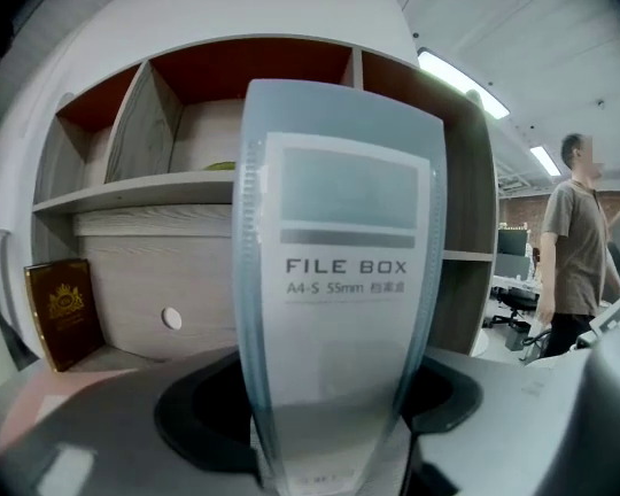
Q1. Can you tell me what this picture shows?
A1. A gripper's dark jaws are around a bluish-grey file box in front of a wooden shelf unit, with a person standing in an office area to the right.

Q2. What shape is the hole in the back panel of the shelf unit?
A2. The hole is round.

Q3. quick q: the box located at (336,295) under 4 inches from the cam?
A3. yes

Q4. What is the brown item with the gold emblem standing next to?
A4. It is standing next to the wooden back panel, at the left end of the shelf unit.

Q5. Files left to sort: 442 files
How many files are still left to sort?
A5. 442 files

